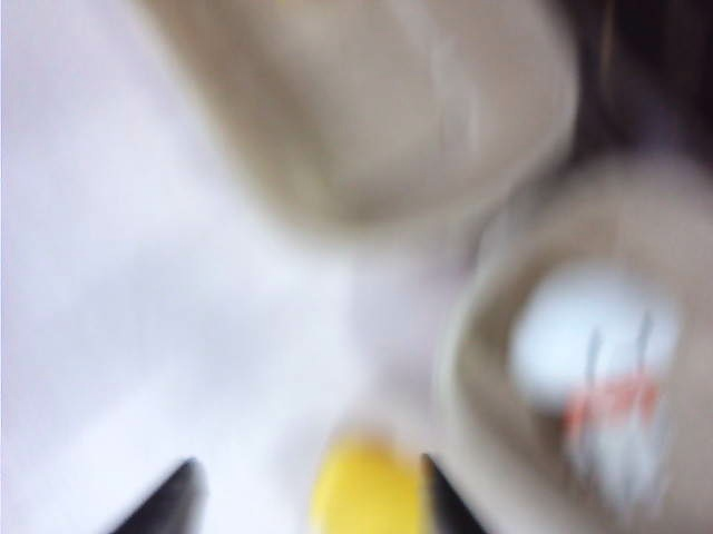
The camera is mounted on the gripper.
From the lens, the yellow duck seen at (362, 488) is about 184 millimeters away.
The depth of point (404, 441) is 197 millimeters.
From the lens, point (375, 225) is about 199 millimeters away.
